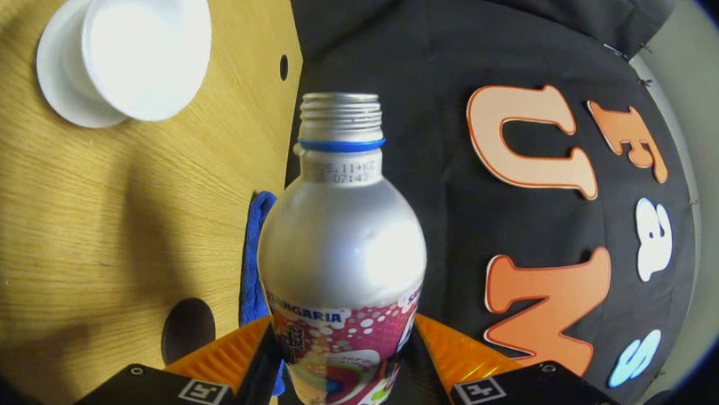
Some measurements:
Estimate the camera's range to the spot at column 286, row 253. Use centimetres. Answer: approximately 8.4 cm
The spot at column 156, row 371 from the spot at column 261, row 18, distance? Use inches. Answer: approximately 19.0 in
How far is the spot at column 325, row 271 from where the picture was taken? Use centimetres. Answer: approximately 8.0 cm
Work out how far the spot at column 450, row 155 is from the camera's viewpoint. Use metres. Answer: approximately 0.501 m
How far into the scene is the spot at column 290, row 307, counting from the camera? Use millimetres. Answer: approximately 87 mm
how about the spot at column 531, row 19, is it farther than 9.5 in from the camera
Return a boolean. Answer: true
